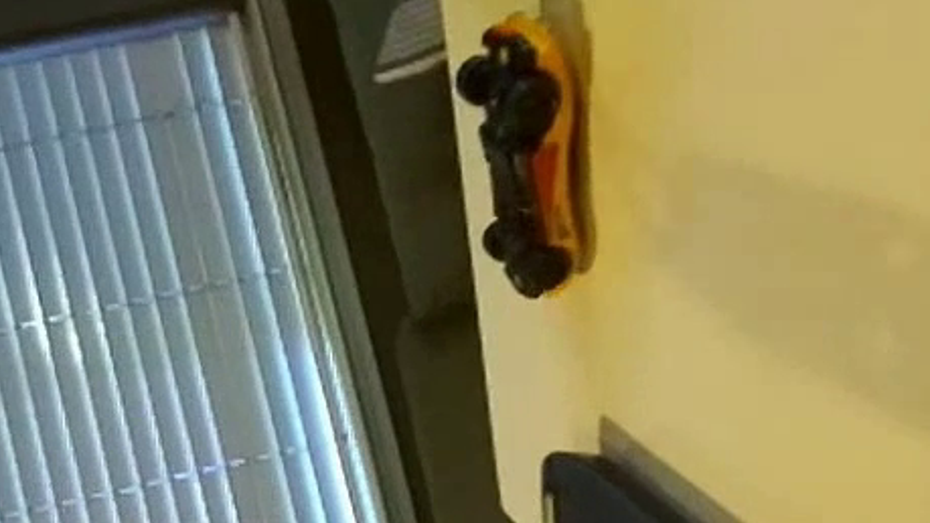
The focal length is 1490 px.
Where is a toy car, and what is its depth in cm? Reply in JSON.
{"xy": [513, 78], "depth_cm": 36.2}
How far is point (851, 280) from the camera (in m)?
0.264
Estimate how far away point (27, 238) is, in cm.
228.8
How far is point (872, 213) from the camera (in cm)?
25.4
